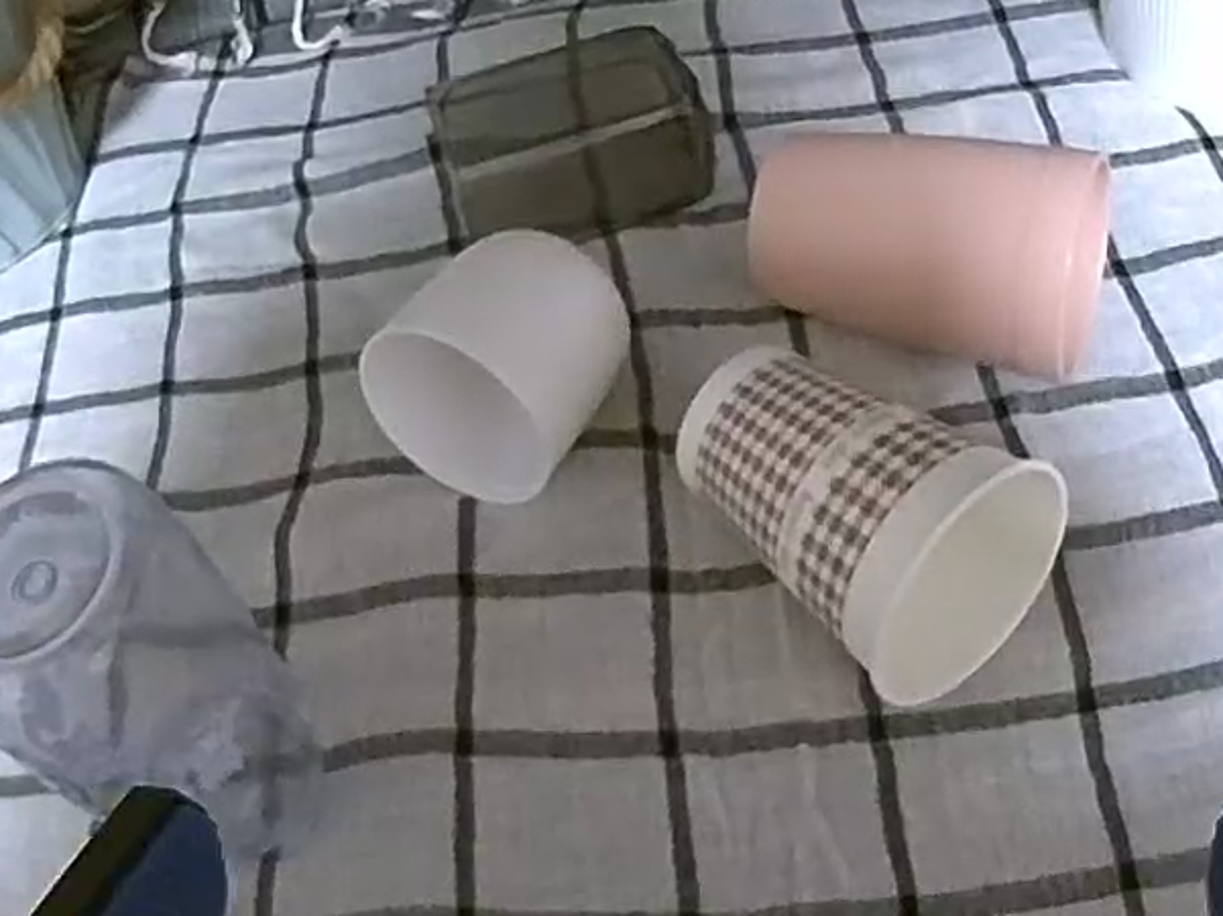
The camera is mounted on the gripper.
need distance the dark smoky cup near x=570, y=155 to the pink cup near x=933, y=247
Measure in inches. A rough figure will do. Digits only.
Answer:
5
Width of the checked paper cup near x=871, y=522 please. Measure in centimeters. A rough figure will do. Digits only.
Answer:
6
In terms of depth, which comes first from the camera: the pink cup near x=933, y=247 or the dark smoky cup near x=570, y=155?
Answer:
pink cup
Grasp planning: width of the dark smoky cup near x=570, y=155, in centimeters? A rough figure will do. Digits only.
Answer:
10
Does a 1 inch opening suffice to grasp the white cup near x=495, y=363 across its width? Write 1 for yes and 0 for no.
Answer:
0
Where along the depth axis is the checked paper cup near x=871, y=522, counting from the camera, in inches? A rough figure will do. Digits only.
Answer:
12
